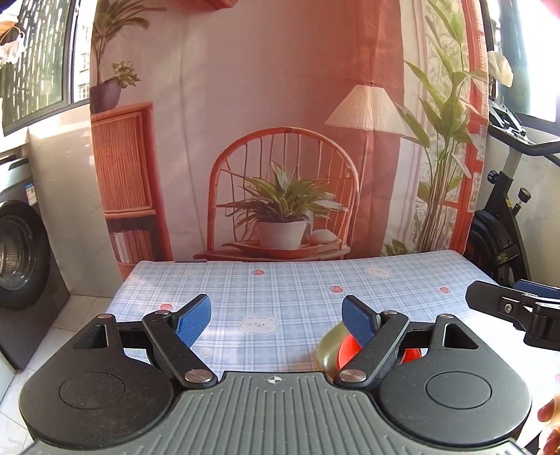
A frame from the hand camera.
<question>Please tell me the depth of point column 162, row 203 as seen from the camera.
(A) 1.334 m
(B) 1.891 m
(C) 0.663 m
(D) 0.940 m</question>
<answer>(C) 0.663 m</answer>
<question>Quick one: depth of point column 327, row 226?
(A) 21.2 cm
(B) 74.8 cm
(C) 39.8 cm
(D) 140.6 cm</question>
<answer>(B) 74.8 cm</answer>
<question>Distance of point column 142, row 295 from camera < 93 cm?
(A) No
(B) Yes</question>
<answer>(B) Yes</answer>
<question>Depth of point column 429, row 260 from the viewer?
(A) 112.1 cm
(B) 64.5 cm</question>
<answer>(B) 64.5 cm</answer>
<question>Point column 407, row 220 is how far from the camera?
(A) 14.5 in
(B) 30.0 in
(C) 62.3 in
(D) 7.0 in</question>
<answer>(B) 30.0 in</answer>
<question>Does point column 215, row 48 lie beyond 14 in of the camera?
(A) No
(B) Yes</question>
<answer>(B) Yes</answer>
